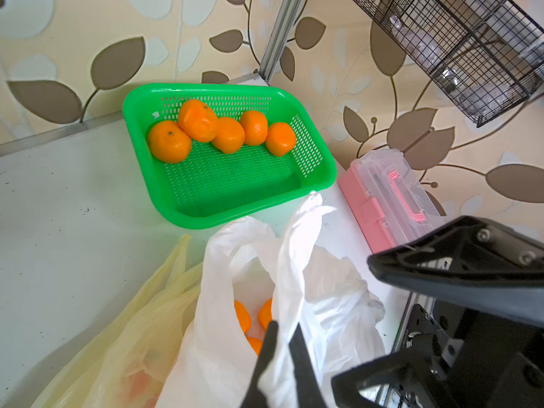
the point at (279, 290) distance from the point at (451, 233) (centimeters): 9.8
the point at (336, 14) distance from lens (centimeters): 56.1
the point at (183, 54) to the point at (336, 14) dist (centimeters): 38.6
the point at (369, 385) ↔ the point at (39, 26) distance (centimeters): 51.6
